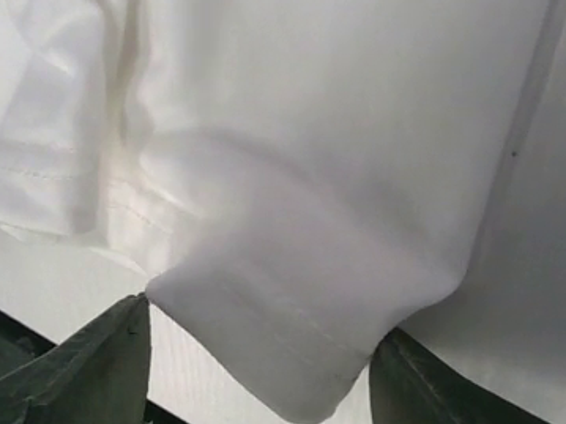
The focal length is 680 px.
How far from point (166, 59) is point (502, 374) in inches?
3.97

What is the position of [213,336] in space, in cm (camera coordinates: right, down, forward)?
(-1.5, 2.7, 14.8)

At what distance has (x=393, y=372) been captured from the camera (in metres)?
0.120

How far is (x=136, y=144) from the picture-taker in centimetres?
17.3

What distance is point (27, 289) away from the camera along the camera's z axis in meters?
0.250

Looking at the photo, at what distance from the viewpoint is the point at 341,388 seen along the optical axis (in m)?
0.148

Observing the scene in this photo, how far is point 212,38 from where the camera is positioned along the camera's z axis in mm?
150

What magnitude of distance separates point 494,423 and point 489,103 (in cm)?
5.8

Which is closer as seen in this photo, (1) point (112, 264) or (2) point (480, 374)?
(2) point (480, 374)

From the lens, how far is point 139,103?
168 mm

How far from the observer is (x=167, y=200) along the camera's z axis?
169 millimetres

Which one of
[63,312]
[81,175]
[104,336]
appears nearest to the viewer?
[104,336]

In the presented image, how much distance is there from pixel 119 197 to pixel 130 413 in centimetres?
7.1

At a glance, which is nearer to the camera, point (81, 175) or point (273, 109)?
point (273, 109)

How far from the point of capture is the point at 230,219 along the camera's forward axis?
0.152 meters

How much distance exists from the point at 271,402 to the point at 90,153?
3.07 inches

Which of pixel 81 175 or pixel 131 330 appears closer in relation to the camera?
pixel 131 330

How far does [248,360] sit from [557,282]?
65mm

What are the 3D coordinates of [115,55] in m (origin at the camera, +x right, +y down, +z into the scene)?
(-0.040, -0.037, 0.165)

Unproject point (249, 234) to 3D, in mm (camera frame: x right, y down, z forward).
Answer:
(-7, 5, 148)

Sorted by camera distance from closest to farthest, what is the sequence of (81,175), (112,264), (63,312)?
(81,175), (112,264), (63,312)

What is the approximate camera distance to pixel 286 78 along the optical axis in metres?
0.142

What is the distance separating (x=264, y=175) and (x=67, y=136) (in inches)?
2.23
